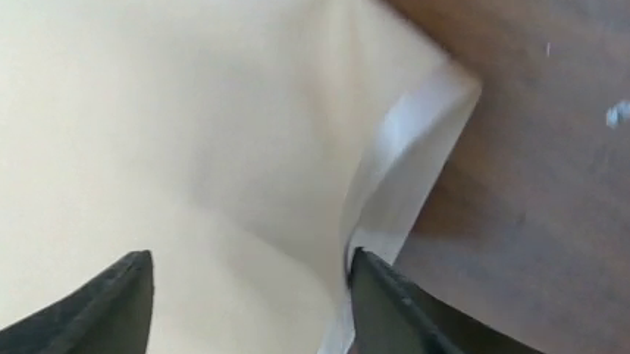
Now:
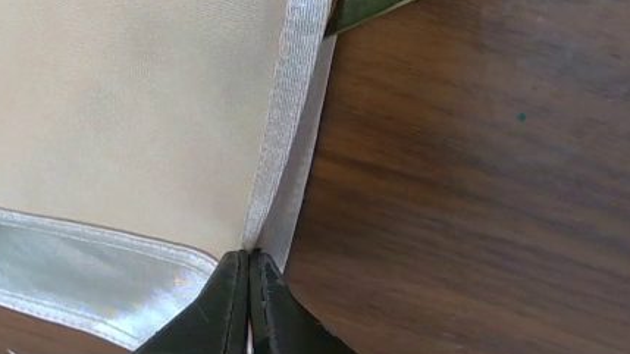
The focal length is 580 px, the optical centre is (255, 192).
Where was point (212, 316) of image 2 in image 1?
on the gripper
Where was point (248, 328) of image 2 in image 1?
on the gripper
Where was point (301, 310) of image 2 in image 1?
on the gripper
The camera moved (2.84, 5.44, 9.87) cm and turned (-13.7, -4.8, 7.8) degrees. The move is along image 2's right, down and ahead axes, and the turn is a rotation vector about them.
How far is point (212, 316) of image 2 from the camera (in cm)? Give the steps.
Match in image 1: it moves with the camera, so can't triangulate
Depth by eye ≈ 9.8 cm
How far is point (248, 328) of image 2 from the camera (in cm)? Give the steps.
Match in image 1: it moves with the camera, so can't triangulate
Depth by eye ≈ 10.1 cm
